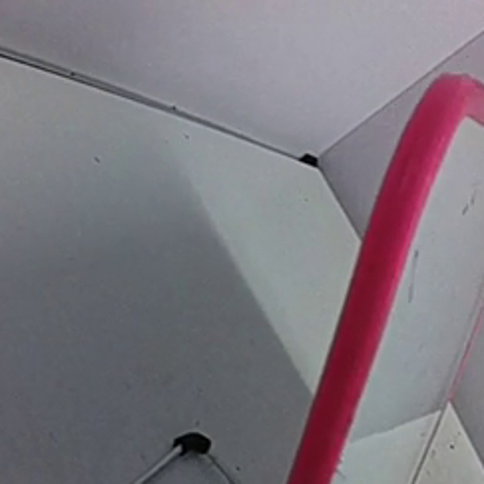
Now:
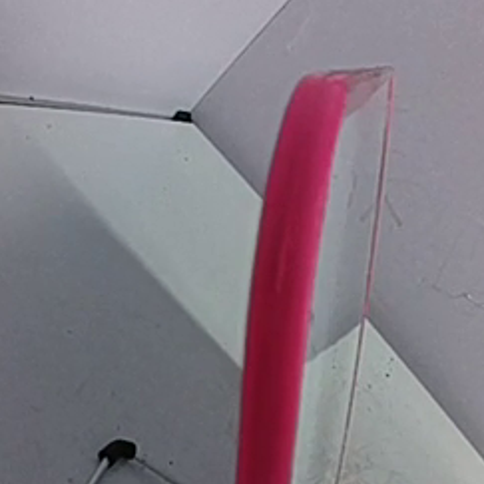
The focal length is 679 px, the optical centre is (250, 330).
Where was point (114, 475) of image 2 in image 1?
[184, 463]
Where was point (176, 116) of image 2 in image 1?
[303, 158]
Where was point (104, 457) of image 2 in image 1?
[179, 444]
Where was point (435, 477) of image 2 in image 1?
out of view
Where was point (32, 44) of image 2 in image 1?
[187, 57]
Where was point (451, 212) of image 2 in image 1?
out of view
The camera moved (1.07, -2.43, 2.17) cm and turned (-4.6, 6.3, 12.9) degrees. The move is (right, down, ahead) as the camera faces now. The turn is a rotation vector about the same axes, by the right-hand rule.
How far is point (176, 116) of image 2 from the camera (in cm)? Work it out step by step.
In image 1: (303, 158)
Lens distortion: too large to triangulate
Depth by eye ≈ 92.3 cm
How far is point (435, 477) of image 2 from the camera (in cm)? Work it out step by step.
In image 1: out of view, so can't triangulate
Depth by eye ≈ 68.1 cm
